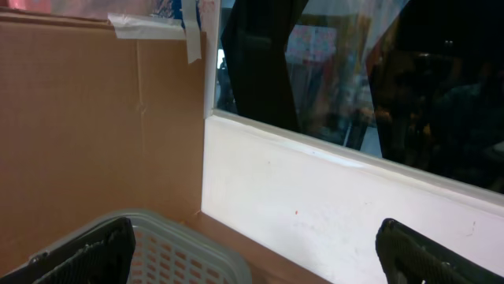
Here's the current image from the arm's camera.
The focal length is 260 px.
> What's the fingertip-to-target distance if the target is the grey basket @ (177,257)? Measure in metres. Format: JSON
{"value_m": 0.418}
